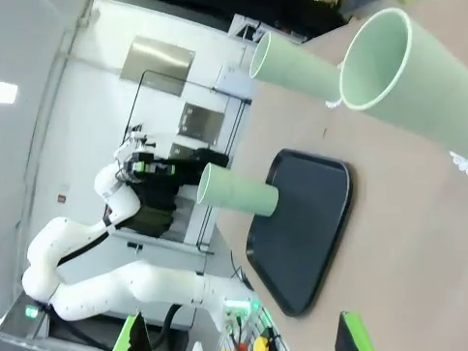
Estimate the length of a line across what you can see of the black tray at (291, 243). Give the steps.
True size ≈ 26.0 cm
Edges: (274, 297), (320, 158)
Apparent size = √((320 − 274)² + (297 − 158)²) = 146 px
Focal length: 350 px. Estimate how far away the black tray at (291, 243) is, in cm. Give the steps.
Depth = focal length × true size / apparent size = 350 × 26.0 / 146 = 62.3 cm
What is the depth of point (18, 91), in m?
2.773
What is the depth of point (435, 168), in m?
0.337
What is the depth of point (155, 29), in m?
3.830
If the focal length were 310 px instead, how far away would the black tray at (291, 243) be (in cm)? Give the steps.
Depth = focal length × true size / apparent size = 310 × 26.0 / 146 = 55.2 cm
